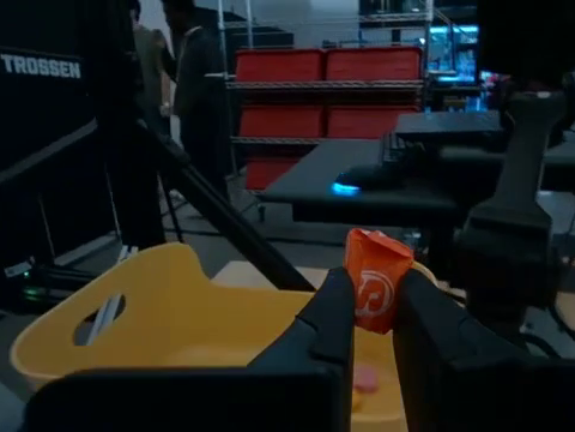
When the small orange-red wrapped candy at pixel column 373, row 280 and the spot at column 229, row 97 are compared by distance to the camera, the closer is the small orange-red wrapped candy at pixel column 373, row 280.
Of the spot at column 401, row 203 and the spot at column 322, row 317, the one with the larger depth is the spot at column 401, row 203.
Looking at the spot at column 356, row 157 and the spot at column 232, row 355, the camera sits closer to the spot at column 232, row 355.
The distance of the small orange-red wrapped candy at pixel column 373, row 280 from the spot at column 356, row 157 is about 90.2 cm.
The range from the camera to the spot at column 19, row 121 is 53.5 cm.
The camera sees the spot at column 353, row 25 at a depth of 332.7 cm.
As the crow flies, the spot at column 19, row 121 to the spot at column 353, row 25 is 331.5 cm.
